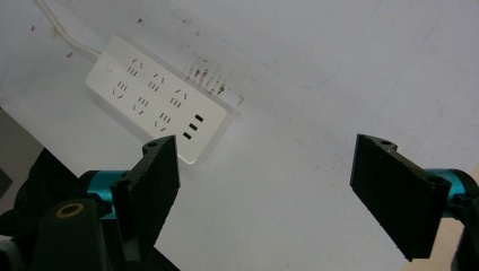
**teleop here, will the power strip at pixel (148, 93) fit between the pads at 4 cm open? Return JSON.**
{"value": false}

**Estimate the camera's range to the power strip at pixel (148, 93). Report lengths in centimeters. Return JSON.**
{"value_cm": 33.8}

